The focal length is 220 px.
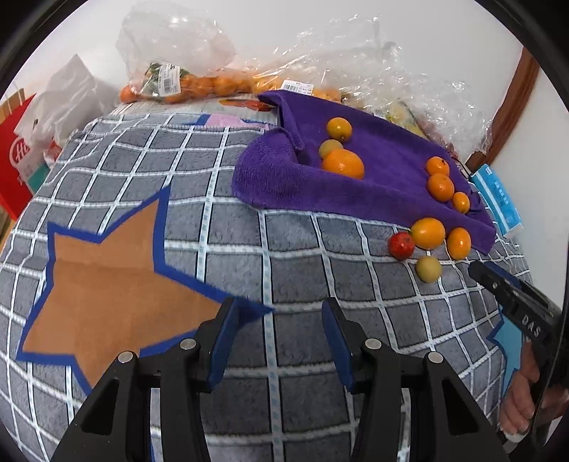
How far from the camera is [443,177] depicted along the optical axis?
0.228 metres

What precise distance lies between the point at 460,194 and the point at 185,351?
1.171 ft

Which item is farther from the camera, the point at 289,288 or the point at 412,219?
the point at 412,219

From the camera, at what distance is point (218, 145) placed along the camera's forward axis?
201 mm

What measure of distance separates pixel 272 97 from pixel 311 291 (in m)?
0.227

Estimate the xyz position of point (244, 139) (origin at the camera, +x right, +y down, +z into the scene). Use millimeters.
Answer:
(-38, -114, 209)

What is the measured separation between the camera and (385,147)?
0.288m

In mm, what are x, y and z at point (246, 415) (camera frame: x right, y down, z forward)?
(-17, 85, 85)

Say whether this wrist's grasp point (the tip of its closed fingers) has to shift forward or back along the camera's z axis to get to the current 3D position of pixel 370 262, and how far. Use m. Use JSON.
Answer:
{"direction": "forward", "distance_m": 0.030}

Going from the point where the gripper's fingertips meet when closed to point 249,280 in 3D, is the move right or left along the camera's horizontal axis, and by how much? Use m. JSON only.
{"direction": "left", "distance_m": 0.019}

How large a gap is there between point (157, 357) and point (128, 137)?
23.3cm

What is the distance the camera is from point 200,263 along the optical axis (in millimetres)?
128

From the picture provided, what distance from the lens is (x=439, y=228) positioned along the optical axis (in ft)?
0.553

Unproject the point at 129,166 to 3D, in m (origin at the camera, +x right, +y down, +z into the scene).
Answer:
(-0.147, -0.078, 0.164)

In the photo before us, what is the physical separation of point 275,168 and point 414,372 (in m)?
0.145

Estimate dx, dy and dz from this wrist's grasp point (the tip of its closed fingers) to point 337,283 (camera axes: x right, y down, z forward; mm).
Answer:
(38, -10, 11)

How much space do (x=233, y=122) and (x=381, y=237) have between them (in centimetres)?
21.7

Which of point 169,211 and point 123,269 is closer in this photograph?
point 123,269

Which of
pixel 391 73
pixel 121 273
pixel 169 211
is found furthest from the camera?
pixel 391 73

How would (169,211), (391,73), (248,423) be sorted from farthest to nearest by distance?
(391,73), (169,211), (248,423)

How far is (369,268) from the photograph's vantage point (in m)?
0.157

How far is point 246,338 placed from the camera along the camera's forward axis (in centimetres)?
10.9

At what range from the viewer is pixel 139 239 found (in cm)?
12.7

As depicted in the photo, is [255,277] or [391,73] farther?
[391,73]

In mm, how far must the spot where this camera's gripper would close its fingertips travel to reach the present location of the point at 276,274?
18

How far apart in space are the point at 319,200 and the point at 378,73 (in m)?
0.352

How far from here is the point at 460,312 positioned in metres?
0.151
